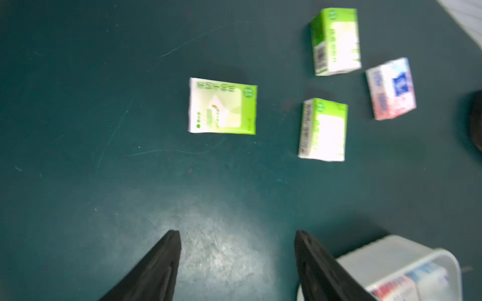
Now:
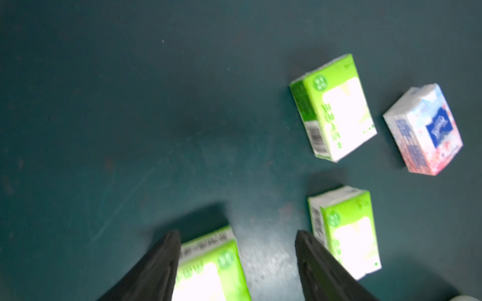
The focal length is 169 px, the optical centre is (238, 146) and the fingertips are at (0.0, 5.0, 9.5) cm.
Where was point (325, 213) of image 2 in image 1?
[315, 102]
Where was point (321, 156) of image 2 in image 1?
[320, 71]
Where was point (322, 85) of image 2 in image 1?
[334, 16]
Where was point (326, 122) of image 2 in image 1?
[330, 42]
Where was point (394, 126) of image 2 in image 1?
[371, 78]
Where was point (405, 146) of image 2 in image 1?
[375, 94]
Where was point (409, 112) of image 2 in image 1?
[383, 65]
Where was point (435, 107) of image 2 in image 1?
[400, 70]
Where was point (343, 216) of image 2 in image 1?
[327, 108]
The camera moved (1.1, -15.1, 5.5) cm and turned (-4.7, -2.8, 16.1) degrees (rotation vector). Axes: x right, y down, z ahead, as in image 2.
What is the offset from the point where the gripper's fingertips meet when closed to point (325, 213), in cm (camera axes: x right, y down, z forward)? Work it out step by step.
In image 1: (315, 102)
Lens distortion: small
Corrected for the turn = (315, 102) rotated by (4.7, 2.8, -16.1) degrees = (309, 64)
Parallax in y = 64 - 213 = -149 px
Pixels from centre = 64 - 146 = -82 px
Depth = (focal length * move down - pixels from centre * move ahead) / parallax = (169 * (-15.1) - (-82) * 5.5) / (-149) = (-2551.9 - (-451)) / (-149) = -2100.9 / (-149) = 14.1 cm
Right of the camera: about 7.2 cm
Down from the camera: about 5.3 cm
From the fingertips = (right, down, depth) - fingertips = (7.2, 5.3, 14.1) - (0.0, 5.0, 9.5) = (7.2, 0.3, 4.6) cm
Is that point where the fingertips would close? no
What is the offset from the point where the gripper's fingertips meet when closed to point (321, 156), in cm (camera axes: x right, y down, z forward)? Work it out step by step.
In image 1: (320, 71)
Lens distortion: small
Corrected for the turn = (320, 71) rotated by (4.7, 2.8, -16.1) degrees = (307, 29)
Parallax in y = 29 - 156 = -127 px
Pixels from centre = 29 - 146 = -117 px
Depth = (focal length * move down - pixels from centre * move ahead) / parallax = (169 * (-15.1) - (-117) * 5.5) / (-127) = (-2551.9 - (-643.5)) / (-127) = -1908.4 / (-127) = 15.0 cm
Right of the camera = (x - centre x) * depth / focal length = (321 - 238) * 15.0 / 169 = 7.4 cm
Down from the camera = (y - centre y) * depth / focal length = (156 - 146) * 15.0 / 169 = 0.9 cm
From the fingertips = (right, down, depth) - fingertips = (7.4, 0.9, 15.0) - (0.0, 5.0, 9.5) = (7.4, -4.1, 5.5) cm
Is that point where the fingertips would close? no
